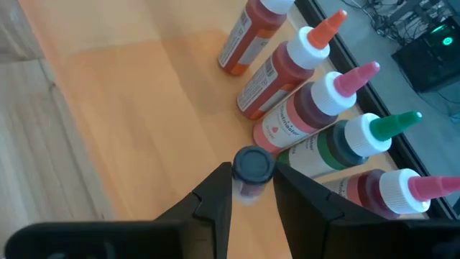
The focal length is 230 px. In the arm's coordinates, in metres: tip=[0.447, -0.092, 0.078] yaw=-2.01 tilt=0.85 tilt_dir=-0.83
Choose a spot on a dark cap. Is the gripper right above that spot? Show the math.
Dark cap: pixel (253, 165)
Spot straight below the gripper: (253, 170)
Offset right in the image ~ -0.002 m
Offset up in the image ~ 0.000 m
Image right, in the arm's axes = (cos(yaw), sin(yaw)) = (cos(-2.01), sin(-2.01)) = (-0.425, -0.905)
Image up, in the arm's axes = (-sin(yaw), cos(yaw)) = (0.905, -0.425)
Move = offset right * image right + offset up * image up = -0.002 * (-0.425, -0.905) + 0.000 * (0.905, -0.425) = (0.001, 0.002) m
Target = tip + move = (0.447, -0.092) + (0.001, 0.002) = (0.448, -0.090) m
Length of the move = sqrt(0.001**2 + 0.002**2) = 0.002 m
Lined up (within 0.02 m)? 0.002 < 0.02, so yes
